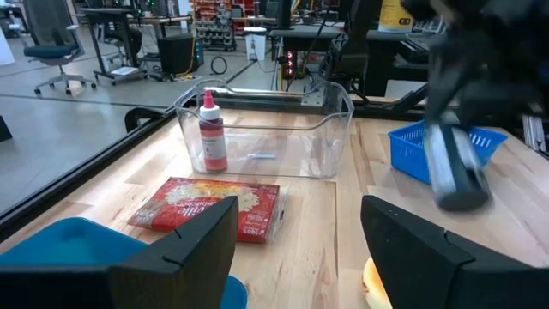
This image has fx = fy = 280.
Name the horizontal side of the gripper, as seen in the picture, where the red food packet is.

left

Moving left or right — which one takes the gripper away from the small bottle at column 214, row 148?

right

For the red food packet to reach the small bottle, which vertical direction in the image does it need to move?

up

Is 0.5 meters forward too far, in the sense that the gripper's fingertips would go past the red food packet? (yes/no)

yes

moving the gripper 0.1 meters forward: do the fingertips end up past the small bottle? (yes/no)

no

